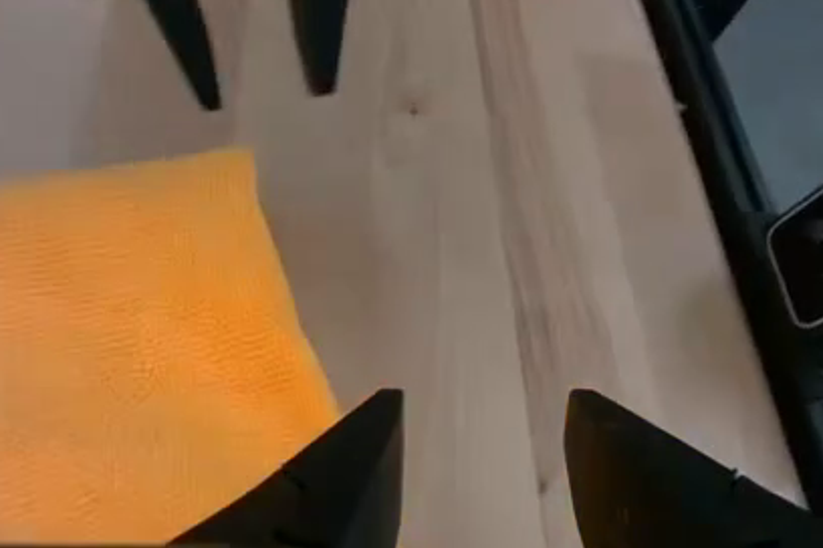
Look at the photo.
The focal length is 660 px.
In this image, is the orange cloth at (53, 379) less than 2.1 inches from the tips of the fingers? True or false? false
